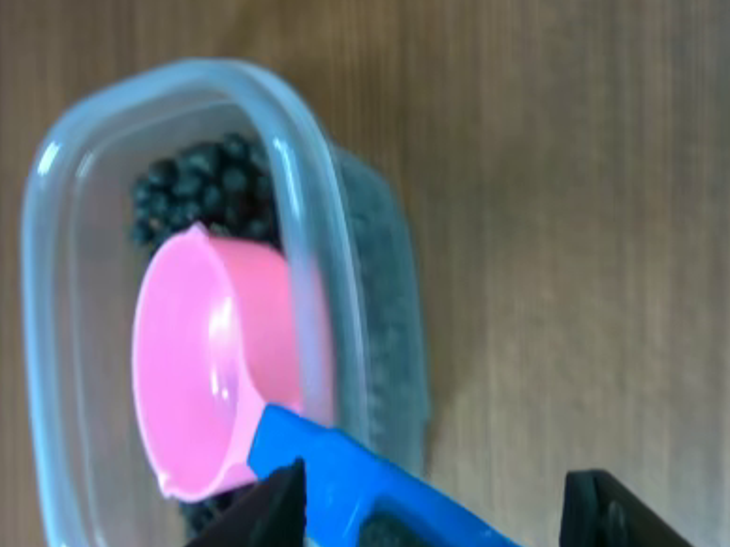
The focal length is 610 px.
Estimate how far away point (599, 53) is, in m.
0.178
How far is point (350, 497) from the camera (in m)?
0.116
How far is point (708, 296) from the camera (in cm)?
16.5
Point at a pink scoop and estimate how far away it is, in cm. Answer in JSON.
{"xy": [213, 329], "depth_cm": 18.7}
